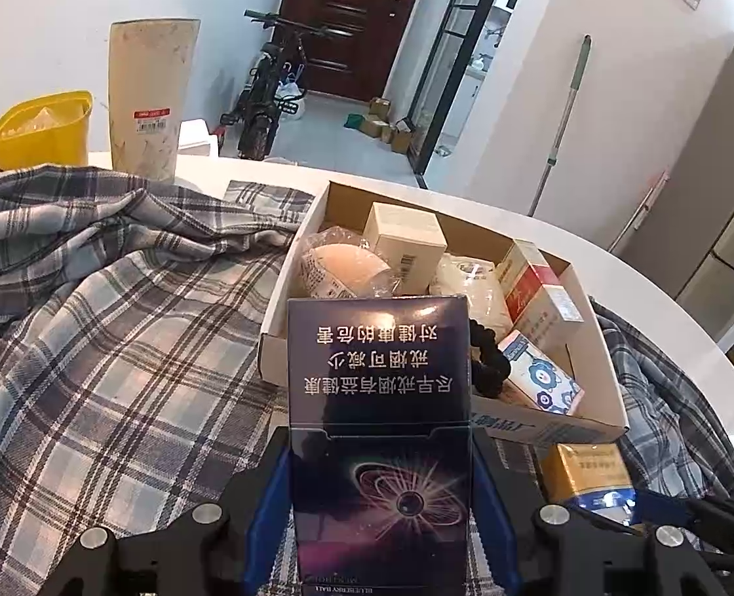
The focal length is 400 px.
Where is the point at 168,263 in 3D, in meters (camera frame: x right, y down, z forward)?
(-0.143, -0.027, 0.265)

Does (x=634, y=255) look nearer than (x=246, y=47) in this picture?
Yes

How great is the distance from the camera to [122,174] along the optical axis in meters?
0.27

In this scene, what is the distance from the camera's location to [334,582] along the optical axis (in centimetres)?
9.2

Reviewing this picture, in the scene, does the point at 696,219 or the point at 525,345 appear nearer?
the point at 525,345

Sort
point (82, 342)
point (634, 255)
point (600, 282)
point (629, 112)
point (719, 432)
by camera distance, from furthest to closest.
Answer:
1. point (634, 255)
2. point (629, 112)
3. point (600, 282)
4. point (719, 432)
5. point (82, 342)

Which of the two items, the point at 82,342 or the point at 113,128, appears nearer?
the point at 82,342

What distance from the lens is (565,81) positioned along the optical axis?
4.084 feet

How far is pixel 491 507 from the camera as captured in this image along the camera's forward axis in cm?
7.7

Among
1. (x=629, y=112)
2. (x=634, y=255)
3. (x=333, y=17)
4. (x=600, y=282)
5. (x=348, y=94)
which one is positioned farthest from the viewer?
(x=348, y=94)

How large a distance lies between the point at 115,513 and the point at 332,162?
2.48 m

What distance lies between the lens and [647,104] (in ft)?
4.16

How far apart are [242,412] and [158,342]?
0.07 metres

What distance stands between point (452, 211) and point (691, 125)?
5.872 ft

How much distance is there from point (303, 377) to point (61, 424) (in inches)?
6.33

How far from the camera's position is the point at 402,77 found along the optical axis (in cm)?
322.9

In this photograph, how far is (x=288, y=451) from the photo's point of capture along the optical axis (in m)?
0.10

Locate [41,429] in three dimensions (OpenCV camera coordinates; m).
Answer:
(-0.172, 0.064, 0.151)

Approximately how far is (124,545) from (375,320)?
8.4cm

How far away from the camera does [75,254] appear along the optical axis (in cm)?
21.9

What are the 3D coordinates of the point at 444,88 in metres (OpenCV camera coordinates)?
(0.471, -1.339, 2.274)

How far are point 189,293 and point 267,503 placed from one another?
0.21 meters

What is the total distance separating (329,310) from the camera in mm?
108
